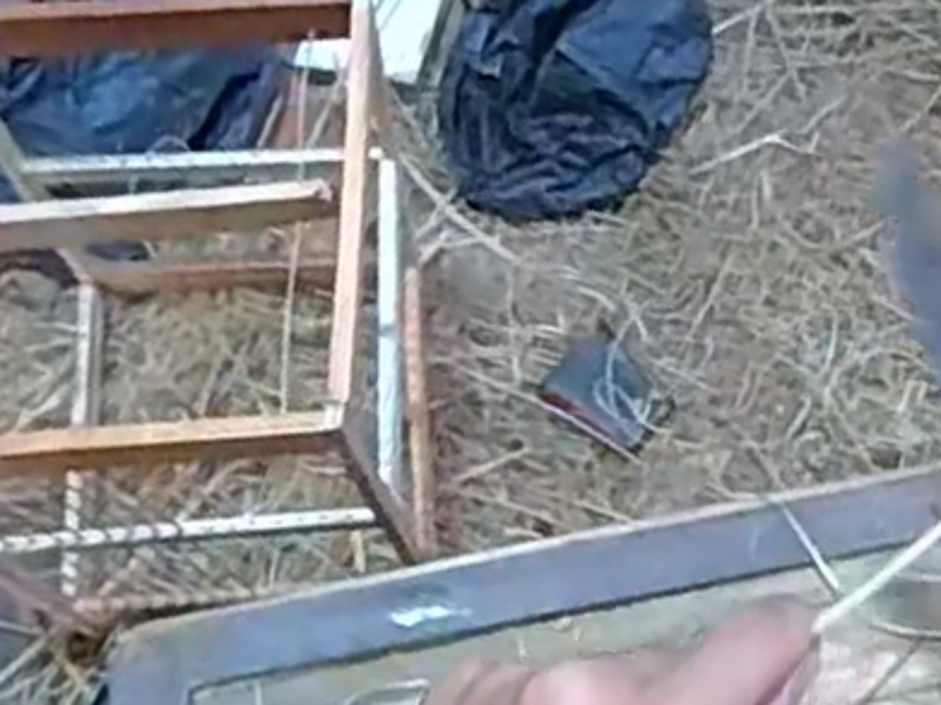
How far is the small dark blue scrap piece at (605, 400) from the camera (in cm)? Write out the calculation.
Opposite edges: (559, 355), (657, 431)
Real span: about 8.4 cm
Span in the image = sqrt((657 - 559)^2 + (431 - 355)^2) = 124 px
Focal length: about 1450 px
Depth = focal length * real span / span in the image = 1450 * 8.4 / 124 = 98.2 cm
